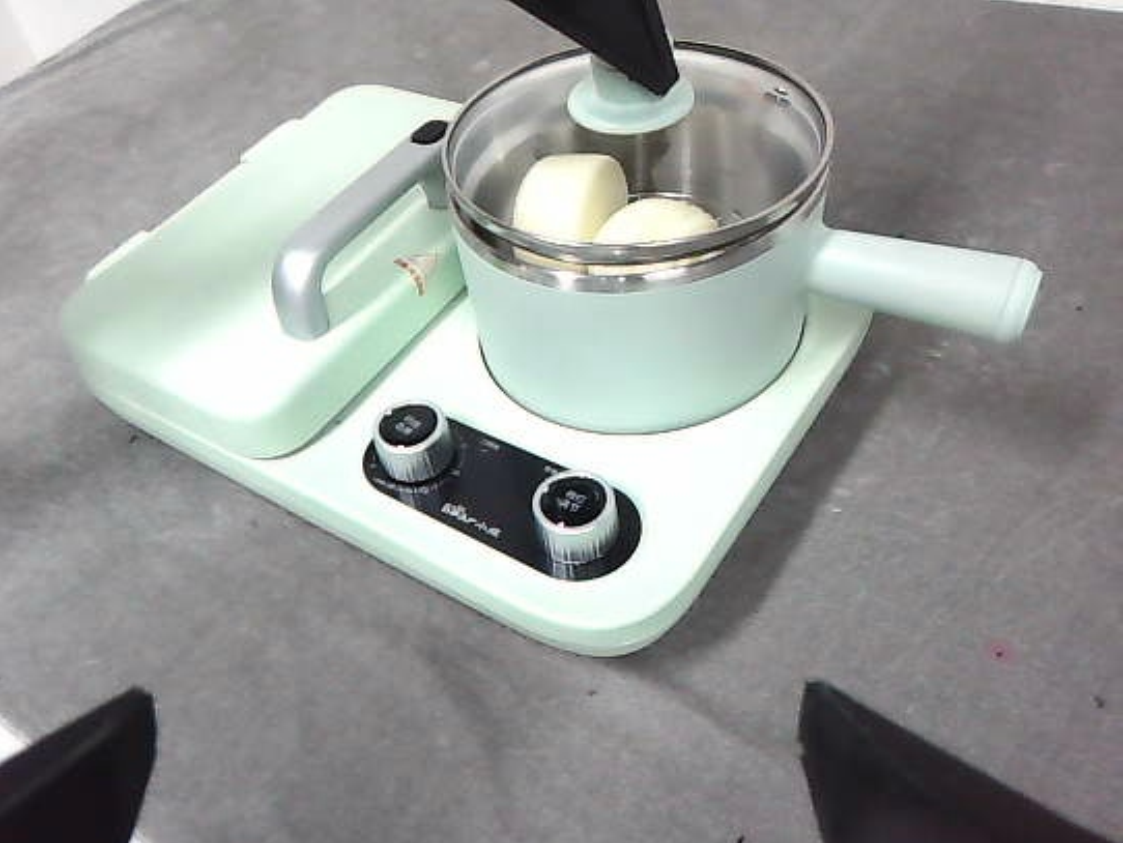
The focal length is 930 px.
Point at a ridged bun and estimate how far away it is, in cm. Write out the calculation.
Location: (655, 220)
Endpoints: (608, 220), (715, 220)
Apparent size = 715 − 608 = 107 px
Real size ≈ 4.5 cm
Depth = focal length × real size / apparent size = 930 × 4.5 / 107 = 39.1 cm
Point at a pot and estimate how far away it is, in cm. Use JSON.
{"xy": [668, 330], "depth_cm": 36.1}
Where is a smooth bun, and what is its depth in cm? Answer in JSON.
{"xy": [570, 195], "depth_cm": 40.3}
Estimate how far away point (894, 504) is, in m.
0.427
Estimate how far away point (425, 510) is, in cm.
39.9
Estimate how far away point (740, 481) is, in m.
0.383
